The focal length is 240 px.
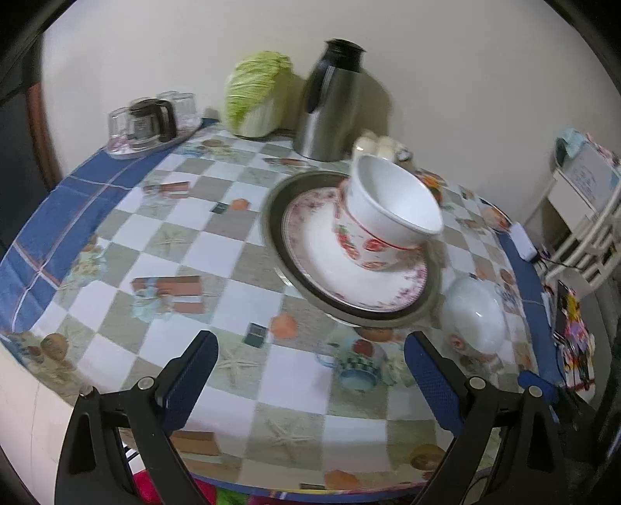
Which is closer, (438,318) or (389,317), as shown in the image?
(389,317)

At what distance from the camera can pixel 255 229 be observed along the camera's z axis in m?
0.321

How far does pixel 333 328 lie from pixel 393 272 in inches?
4.07

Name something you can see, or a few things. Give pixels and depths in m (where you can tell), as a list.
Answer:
- steel thermos jug (330, 104): 0.392 m
- floral plate (330, 263): 0.268 m
- plain white bowl (475, 314): 0.280 m
- checked cloth (217, 249): 0.289 m
- white shelf (582, 217)
- cabbage (256, 93): 0.379 m

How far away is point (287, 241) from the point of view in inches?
9.30

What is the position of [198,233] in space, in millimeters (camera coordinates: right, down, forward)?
(-150, -45, 297)

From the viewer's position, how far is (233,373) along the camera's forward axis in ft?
0.674

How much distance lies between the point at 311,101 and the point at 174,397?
441 mm

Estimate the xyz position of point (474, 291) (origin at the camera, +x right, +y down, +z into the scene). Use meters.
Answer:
(0.234, 0.034, 0.278)

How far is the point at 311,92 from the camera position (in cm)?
33.2

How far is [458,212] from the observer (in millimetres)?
494

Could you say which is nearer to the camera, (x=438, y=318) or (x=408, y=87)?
(x=438, y=318)

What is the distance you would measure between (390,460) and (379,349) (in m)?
0.130

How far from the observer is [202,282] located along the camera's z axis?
256mm

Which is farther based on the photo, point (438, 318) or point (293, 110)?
point (293, 110)

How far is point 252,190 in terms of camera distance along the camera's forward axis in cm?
37.2

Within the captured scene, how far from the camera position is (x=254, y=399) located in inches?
7.66

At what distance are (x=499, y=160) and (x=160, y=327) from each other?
872mm
